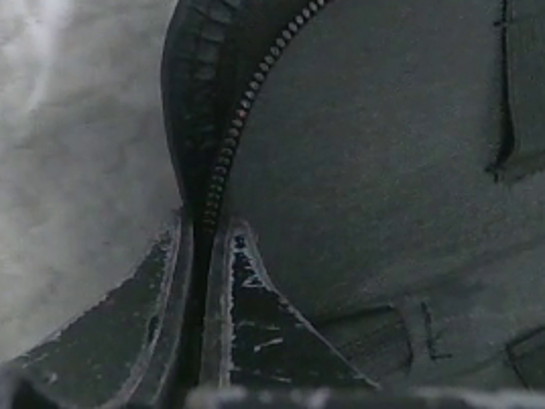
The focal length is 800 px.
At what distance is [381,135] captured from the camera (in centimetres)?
18.1

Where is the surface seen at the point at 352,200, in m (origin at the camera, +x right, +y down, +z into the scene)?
(0.018, -0.001, 0.182)

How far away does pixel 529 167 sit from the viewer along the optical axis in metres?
0.204

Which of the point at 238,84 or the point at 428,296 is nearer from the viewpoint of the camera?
the point at 238,84

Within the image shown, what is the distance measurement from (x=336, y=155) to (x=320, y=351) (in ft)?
0.305

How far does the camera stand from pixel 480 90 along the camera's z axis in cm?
19.1

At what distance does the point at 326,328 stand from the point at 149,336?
0.099 m

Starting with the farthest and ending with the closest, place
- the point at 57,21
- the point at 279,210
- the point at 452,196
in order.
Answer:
the point at 452,196 > the point at 279,210 > the point at 57,21

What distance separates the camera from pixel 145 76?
15.1 cm

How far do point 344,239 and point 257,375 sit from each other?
0.347 feet

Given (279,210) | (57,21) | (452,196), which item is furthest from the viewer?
(452,196)

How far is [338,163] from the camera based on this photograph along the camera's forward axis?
17.7 cm

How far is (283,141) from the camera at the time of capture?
0.168 meters

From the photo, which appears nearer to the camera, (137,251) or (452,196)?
(137,251)

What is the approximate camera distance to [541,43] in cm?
19.5

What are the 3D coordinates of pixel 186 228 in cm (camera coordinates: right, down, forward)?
(-1.5, 0.4, 13.5)

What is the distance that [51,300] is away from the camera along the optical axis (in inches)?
6.10

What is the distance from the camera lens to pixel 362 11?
17.0 centimetres

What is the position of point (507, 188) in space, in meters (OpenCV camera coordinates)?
(0.059, -0.004, 0.203)

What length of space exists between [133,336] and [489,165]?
131mm

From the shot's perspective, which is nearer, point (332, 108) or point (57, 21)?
point (57, 21)

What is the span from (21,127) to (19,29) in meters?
0.018

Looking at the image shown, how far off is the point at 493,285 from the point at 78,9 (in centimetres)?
12.7
